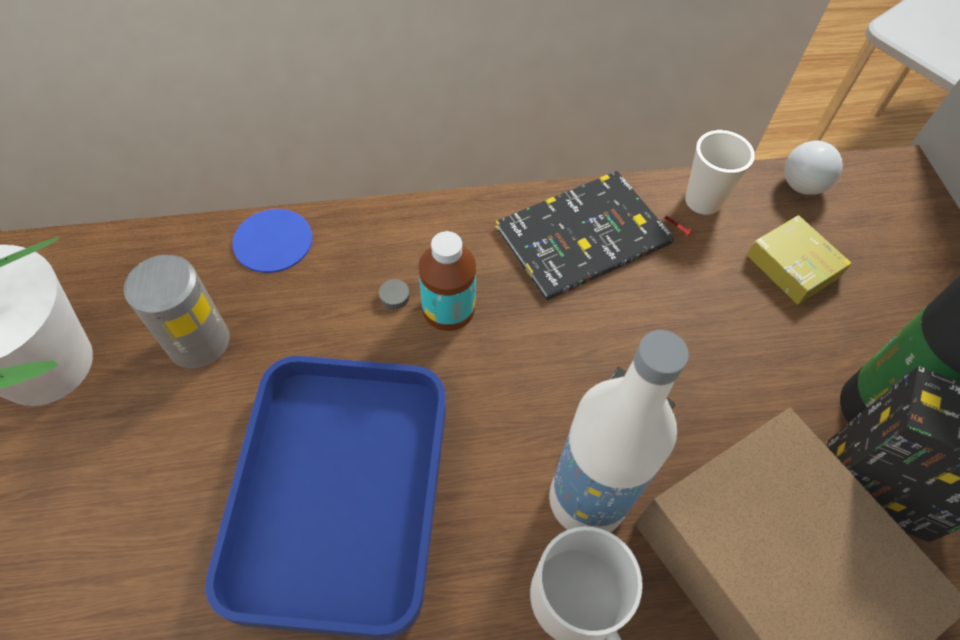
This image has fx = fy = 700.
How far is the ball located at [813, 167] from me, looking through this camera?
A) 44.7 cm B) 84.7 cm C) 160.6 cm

B

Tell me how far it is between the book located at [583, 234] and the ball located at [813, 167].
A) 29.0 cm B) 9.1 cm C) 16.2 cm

A

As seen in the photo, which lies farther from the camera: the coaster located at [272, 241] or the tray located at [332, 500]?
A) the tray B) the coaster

B

